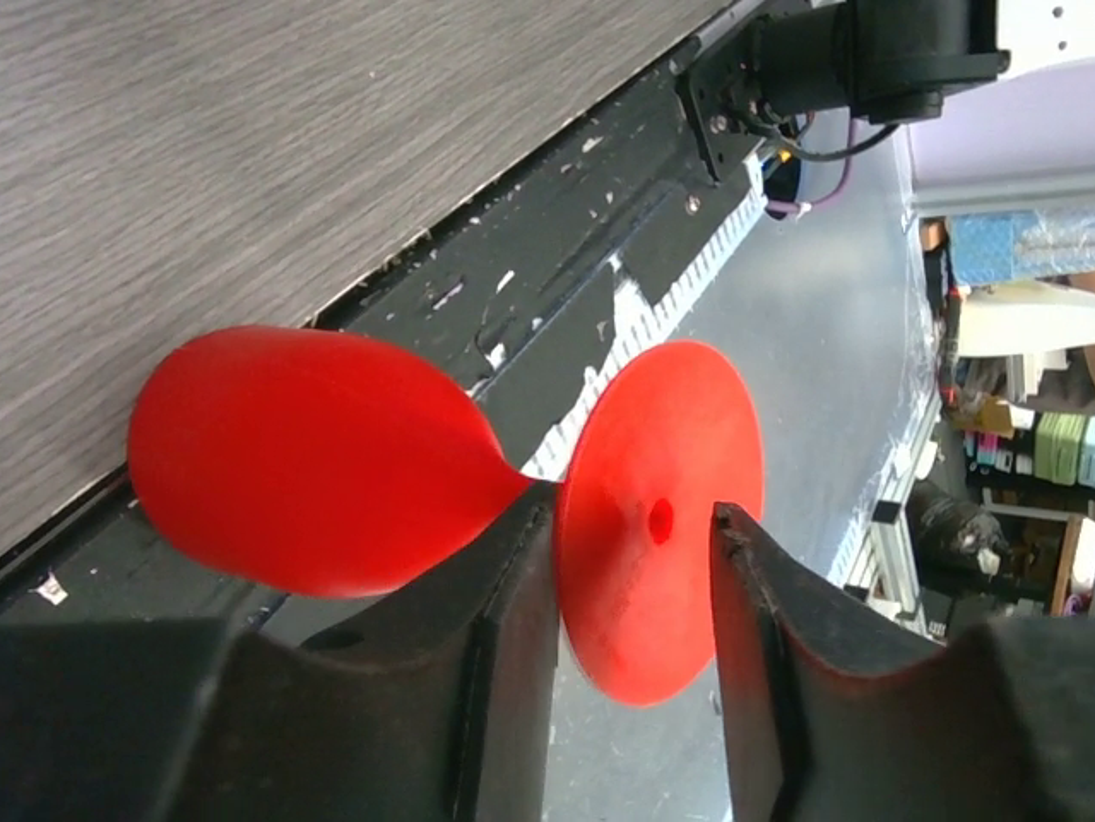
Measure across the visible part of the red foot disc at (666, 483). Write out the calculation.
Real size ≈ 7.1 cm
Edge pixels: (598, 687), (712, 349)
Size in the image = sqrt((712 - 598)^2 + (687 - 349)^2) = 357 px
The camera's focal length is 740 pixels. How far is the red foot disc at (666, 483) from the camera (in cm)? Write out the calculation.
Distance from the camera = focal length * real size / size in the image = 740 * 7.1 / 357 = 14.7 cm
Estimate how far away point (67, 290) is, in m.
0.200
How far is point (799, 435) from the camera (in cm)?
60.7
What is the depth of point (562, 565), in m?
0.123
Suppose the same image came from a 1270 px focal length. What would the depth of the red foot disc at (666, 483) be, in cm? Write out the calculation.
Distance from the camera = focal length * real size / size in the image = 1270 * 7.1 / 357 = 25.3 cm
